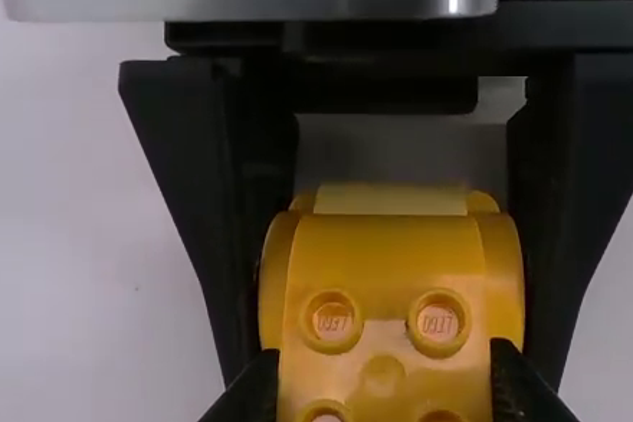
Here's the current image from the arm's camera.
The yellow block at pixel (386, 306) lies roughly 15 mm from the fingertips.
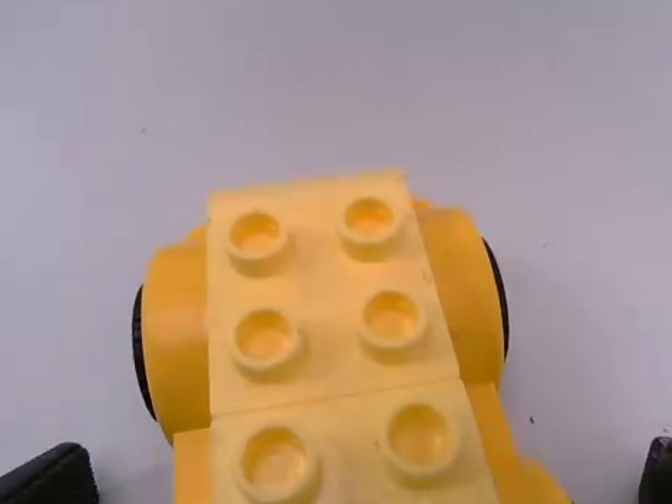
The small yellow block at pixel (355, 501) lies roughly 32 mm from the fingertips.
